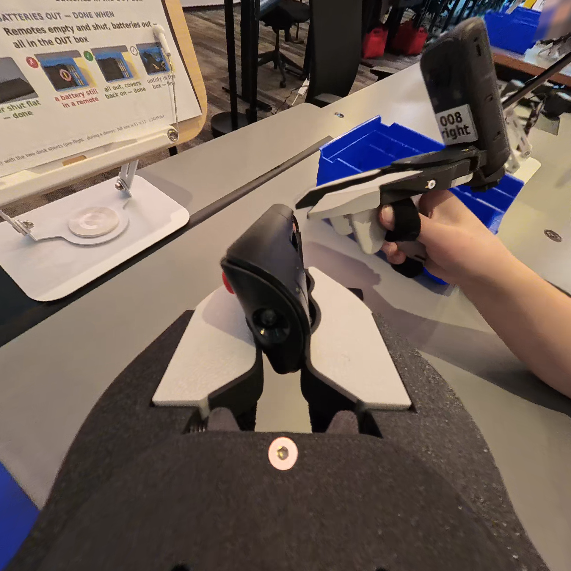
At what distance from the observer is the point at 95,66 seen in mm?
213

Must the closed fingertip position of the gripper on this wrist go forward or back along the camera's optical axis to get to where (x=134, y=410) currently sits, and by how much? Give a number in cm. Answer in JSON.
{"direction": "back", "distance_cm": 8.4}

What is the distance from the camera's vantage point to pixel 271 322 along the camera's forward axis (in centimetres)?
7.1

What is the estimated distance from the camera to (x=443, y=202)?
22.1cm

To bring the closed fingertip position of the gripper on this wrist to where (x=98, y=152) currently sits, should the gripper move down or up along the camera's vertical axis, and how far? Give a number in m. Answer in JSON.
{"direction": "up", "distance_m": 0.122}

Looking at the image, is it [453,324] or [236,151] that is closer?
[453,324]

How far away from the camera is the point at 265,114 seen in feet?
7.135

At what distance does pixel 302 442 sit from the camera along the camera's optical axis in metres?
0.051

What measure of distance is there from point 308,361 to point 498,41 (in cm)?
211.2

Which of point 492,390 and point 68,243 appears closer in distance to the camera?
point 492,390

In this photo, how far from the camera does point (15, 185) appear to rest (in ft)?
0.617

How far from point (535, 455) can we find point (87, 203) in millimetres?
671

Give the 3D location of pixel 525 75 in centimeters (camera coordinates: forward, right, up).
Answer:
(124.1, 124.3, 108.7)

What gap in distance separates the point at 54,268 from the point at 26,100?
0.630 ft

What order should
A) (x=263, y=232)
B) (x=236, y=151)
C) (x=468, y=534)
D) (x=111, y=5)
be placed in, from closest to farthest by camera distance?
(x=468, y=534), (x=263, y=232), (x=111, y=5), (x=236, y=151)

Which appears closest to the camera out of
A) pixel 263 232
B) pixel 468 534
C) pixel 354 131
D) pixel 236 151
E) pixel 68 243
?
pixel 468 534

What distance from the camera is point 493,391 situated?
29.9 cm

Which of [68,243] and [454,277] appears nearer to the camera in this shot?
[454,277]

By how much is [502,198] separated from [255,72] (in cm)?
84.7

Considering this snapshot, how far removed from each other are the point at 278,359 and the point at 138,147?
273 mm

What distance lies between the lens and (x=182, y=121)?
282mm

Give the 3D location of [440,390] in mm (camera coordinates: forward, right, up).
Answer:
(67, 43, -29)

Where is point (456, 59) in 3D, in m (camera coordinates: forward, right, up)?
(0.174, 0.124, 0.164)

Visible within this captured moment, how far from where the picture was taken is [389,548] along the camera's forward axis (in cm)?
3.8

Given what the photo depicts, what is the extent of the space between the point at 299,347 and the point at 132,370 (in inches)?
1.96

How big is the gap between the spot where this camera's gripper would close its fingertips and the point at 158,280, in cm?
24.4

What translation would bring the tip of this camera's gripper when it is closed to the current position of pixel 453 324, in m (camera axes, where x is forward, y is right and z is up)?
(0.203, 0.245, -0.064)
